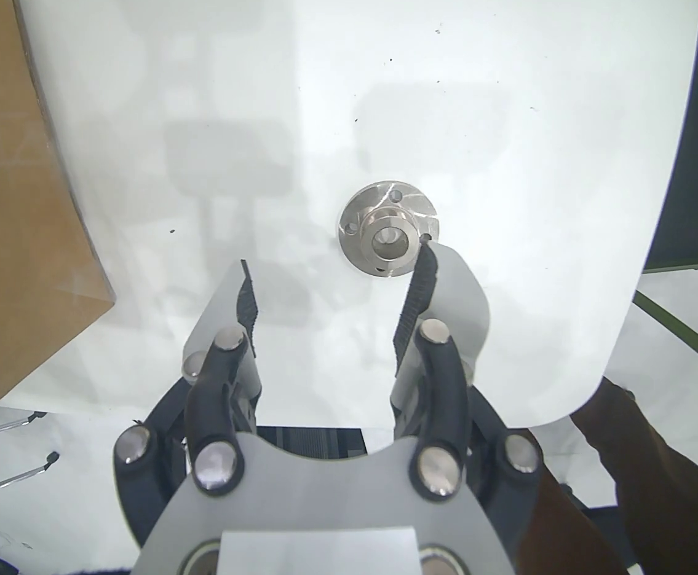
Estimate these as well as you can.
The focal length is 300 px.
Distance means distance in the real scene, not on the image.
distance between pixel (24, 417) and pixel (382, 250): 2.10 m
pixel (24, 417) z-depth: 1.30 m
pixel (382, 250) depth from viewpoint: 0.16 m
